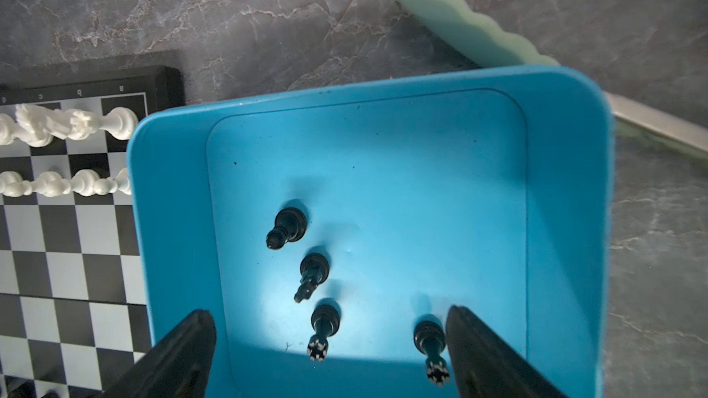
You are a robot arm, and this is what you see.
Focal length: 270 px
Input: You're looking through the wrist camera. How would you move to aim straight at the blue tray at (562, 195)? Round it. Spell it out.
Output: nine centimetres right and three centimetres up
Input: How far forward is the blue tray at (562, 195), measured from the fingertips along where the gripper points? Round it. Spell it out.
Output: three centimetres
